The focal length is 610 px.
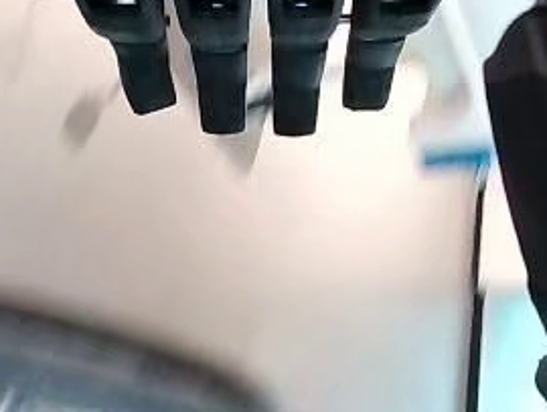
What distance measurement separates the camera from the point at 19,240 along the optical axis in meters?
0.754

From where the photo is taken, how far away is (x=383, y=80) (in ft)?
0.481

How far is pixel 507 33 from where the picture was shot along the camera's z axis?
0.064 m

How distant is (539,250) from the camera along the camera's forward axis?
7.3 cm

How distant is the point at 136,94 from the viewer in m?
0.159
